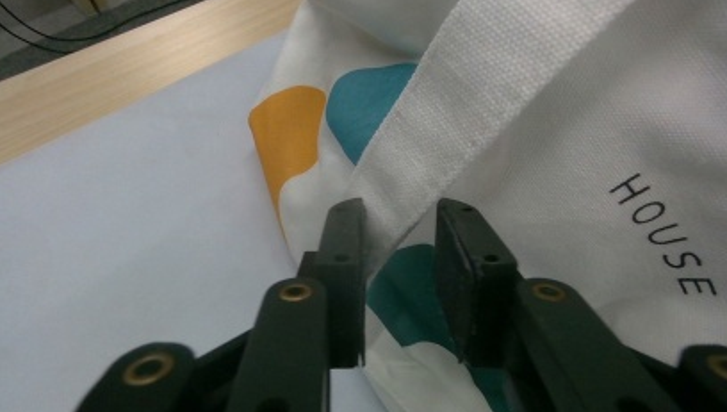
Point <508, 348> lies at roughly 7.7 centimetres from the camera.
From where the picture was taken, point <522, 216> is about 13.4 centimetres away.
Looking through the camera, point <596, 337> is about 6.0 centimetres away.
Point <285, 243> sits 24.5 centimetres from the camera.
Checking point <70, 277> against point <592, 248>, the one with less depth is point <592, 248>.
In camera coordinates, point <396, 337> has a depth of 19.5 centimetres.
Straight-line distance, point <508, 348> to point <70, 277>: 24.7 centimetres.
